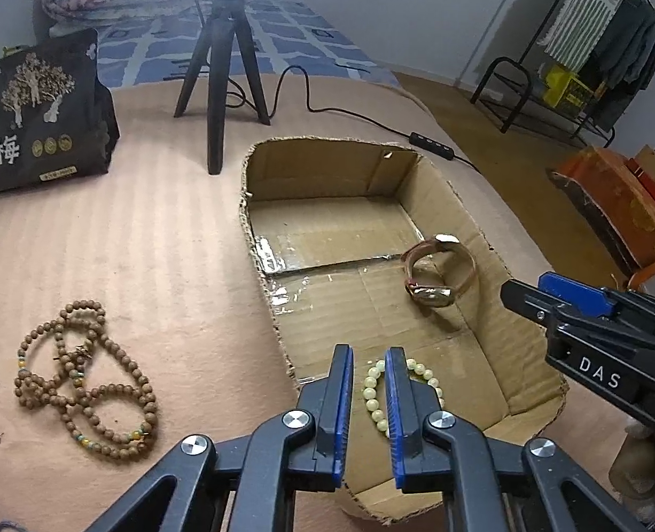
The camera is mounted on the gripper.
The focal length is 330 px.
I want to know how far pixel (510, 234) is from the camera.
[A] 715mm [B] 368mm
[B]
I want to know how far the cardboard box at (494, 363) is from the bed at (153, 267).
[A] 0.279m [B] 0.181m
[A]
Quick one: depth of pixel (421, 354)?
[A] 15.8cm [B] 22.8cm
[B]
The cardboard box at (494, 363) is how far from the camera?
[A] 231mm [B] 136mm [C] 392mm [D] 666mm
[A]
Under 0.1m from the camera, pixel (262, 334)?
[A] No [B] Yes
[A]
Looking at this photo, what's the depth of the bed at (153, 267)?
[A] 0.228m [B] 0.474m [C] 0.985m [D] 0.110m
[A]
